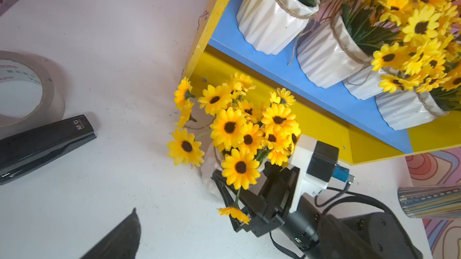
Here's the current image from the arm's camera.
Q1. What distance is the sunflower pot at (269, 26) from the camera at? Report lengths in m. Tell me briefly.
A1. I'd estimate 0.241 m.

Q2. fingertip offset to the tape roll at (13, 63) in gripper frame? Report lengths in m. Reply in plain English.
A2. About 0.261 m to the left, 0.043 m up and 0.168 m forward.

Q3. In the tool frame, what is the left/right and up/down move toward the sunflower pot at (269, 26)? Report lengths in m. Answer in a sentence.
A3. The gripper should go 0.053 m to the right and 0.079 m up.

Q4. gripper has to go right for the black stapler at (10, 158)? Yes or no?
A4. no

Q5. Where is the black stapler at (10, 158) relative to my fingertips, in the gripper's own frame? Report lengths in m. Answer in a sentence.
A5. It's 0.226 m to the left, 0.033 m down and 0.092 m forward.

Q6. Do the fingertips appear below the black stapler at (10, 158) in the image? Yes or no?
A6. Yes.

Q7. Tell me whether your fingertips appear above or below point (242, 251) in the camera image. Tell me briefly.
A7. The fingertips appear above point (242, 251) in the camera image.

